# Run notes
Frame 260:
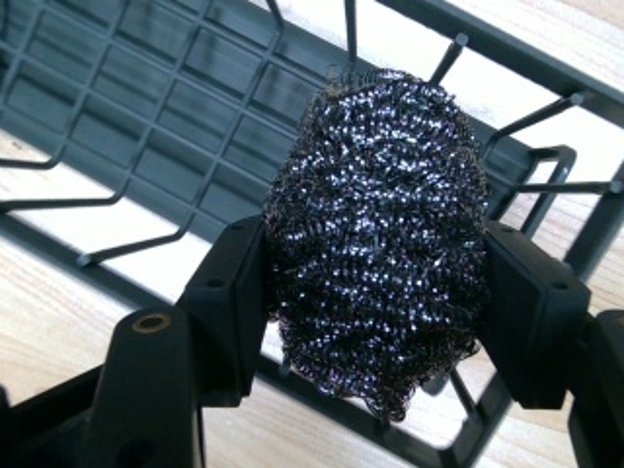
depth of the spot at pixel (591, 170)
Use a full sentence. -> From the viewpoint of this photo, the spot at pixel (591, 170) is 181mm away.
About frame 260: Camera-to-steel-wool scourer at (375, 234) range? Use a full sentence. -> From where the picture was taken, the steel-wool scourer at (375, 234) is about 69mm away.
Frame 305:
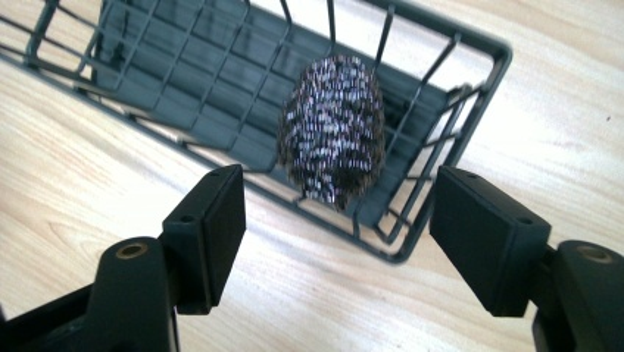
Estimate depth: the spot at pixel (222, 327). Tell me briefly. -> The spot at pixel (222, 327) sits 232mm from the camera.
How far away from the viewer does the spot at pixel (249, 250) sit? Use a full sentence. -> The distance from the camera to the spot at pixel (249, 250) is 231mm.
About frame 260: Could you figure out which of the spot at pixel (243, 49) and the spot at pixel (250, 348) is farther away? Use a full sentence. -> Comparing how far the spot at pixel (243, 49) and the spot at pixel (250, 348) are from the camera, the farther is the spot at pixel (243, 49).
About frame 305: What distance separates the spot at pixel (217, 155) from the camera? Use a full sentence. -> The distance from the camera to the spot at pixel (217, 155) comes out to 232mm.
